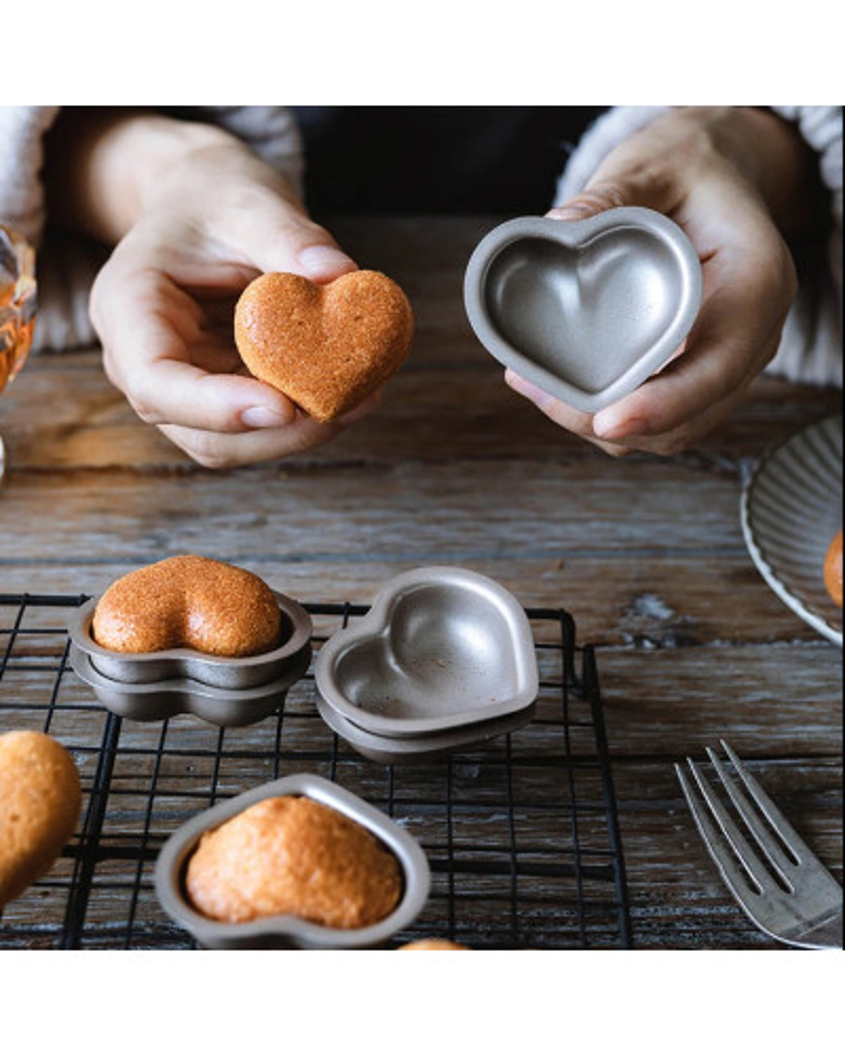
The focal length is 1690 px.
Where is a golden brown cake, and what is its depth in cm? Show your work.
Location: (294, 866)
Endpoints: (189, 862), (400, 873)
Size in the image = √((400 − 189)² + (873 − 862)²) = 211 px
Actual size ≈ 5.6 cm
Depth = focal length × actual size / size in the image = 1690 × 5.6 / 211 = 44.9 cm
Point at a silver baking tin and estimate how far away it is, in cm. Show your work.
Location: (292, 924)
Endpoints: (155, 881), (429, 871)
Size in the image = √((429 − 155)² + (881 − 871)²) = 274 px
Actual size ≈ 7.2 cm
Depth = focal length × actual size / size in the image = 1690 × 7.2 / 274 = 44.4 cm
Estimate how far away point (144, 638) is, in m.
0.502
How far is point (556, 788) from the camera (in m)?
0.556
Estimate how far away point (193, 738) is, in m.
0.551
